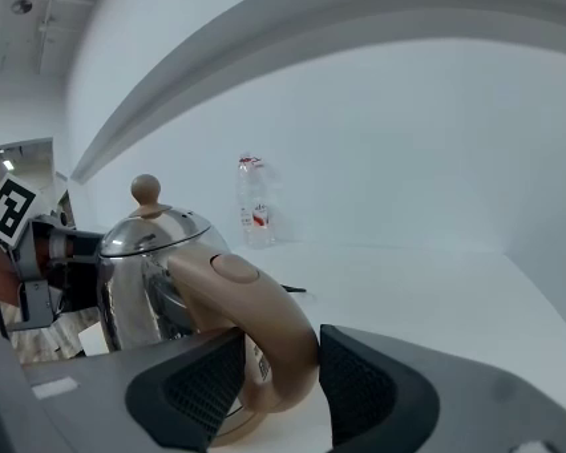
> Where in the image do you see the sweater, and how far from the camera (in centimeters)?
I can't see the sweater here.
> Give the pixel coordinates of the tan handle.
(258, 326)
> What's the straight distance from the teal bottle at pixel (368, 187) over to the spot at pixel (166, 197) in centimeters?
I can't find the teal bottle in this picture.
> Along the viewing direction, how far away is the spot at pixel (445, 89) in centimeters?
35.2 centimetres, roughly.
